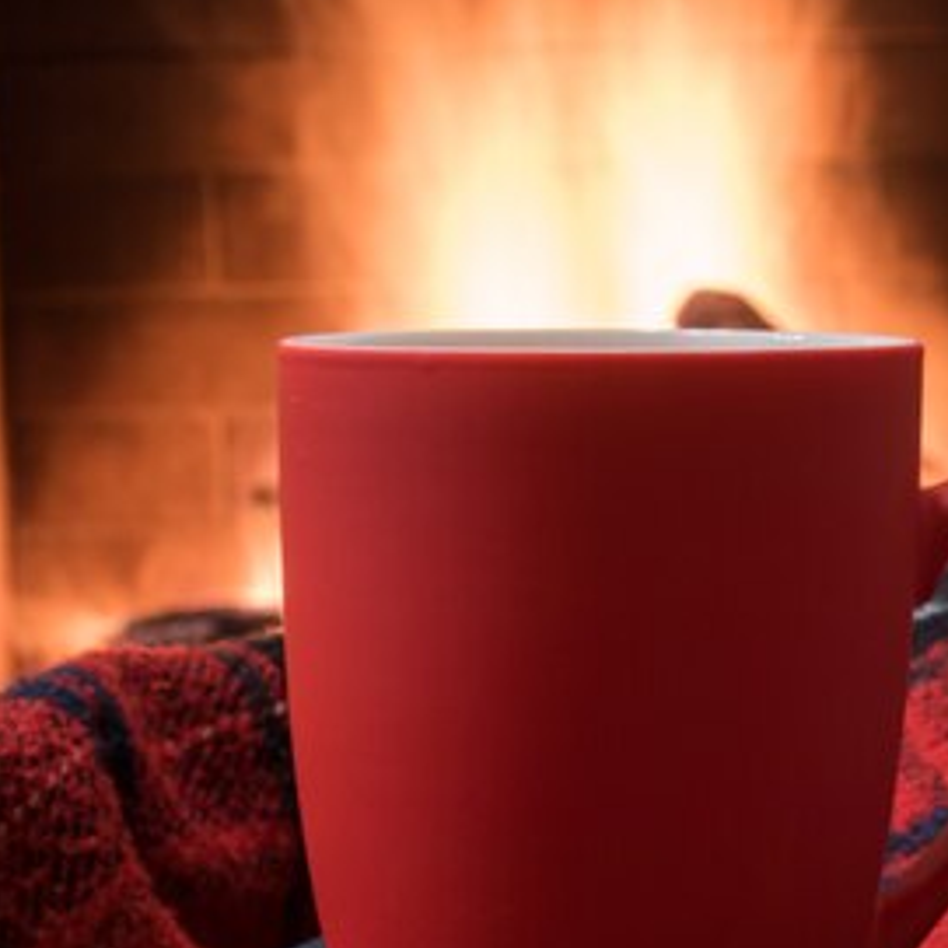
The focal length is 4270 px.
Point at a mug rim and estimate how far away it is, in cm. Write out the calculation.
Pixel: (589, 344)
Edge pixels: (281, 344), (911, 344)
Apparent size = 911 - 281 = 630 px
Physical size ≈ 8.5 cm
Distance = focal length · physical size / apparent size = 4270 · 8.5 / 630 = 57.6 cm
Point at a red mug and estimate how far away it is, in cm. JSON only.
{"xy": [624, 718], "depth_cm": 53.5}
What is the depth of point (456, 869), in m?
0.55
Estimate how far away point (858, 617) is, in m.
0.55
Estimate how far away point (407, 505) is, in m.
0.54
